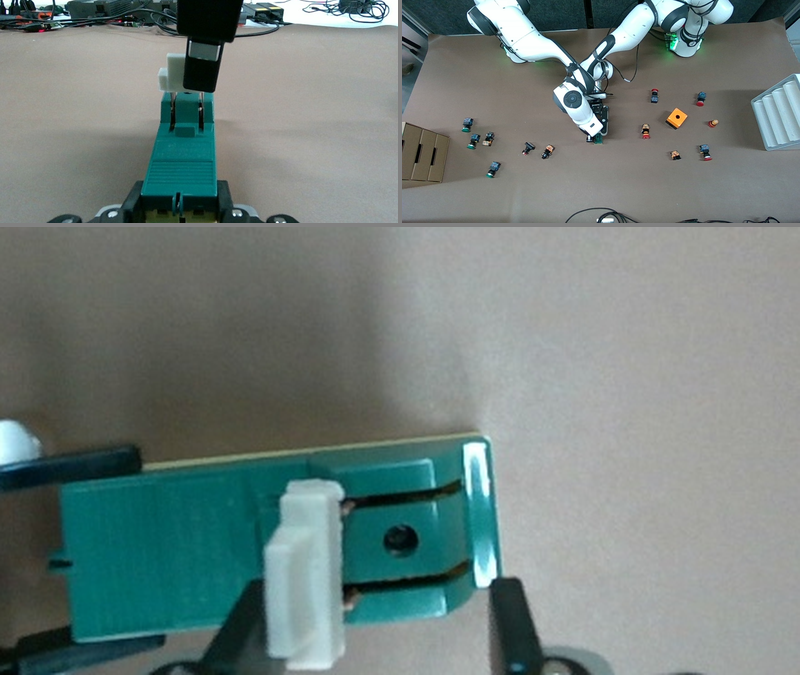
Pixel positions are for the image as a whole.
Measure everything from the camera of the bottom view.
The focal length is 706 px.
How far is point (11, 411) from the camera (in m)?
0.214
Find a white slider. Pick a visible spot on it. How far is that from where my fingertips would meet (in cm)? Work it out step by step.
Where the fingertips would meet: pixel (383, 627), depth ≈ 16.4 cm
White slider: pixel (304, 569), depth ≈ 15.0 cm
Forward = object depth − fingertip depth = 15.0 − 16.4 = -1.4 cm
Right of the fingertips ≈ -1.6 cm
Down from the fingertips ≈ -1.8 cm
Total distance = √(forward² + right² + down²) = √((-1.4)² + (-1.6)² + (-1.8)²) = 2.8 cm
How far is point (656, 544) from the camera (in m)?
0.231
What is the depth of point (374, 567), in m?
0.178
